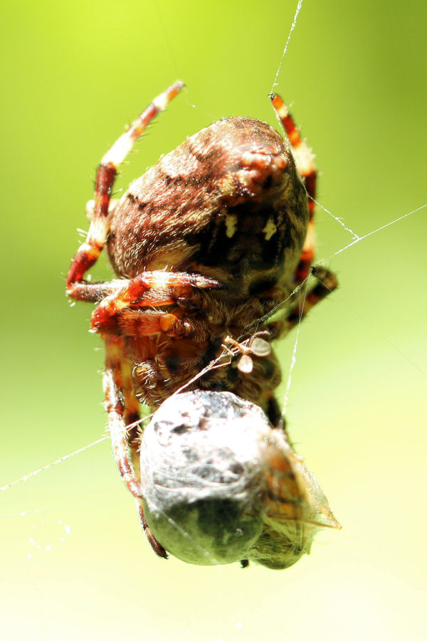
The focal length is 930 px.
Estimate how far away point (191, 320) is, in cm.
5.4
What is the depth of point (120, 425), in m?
0.057
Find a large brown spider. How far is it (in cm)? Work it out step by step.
Position in the image: (198, 266)
Edges: (141, 522), (273, 95)
Size in the image = √((273 − 141)² + (522 − 95)²) = 447 px
Real size ≈ 2.6 cm
Depth = focal length × real size / size in the image = 930 × 2.6 / 447 = 5.4 cm
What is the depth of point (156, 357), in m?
0.056
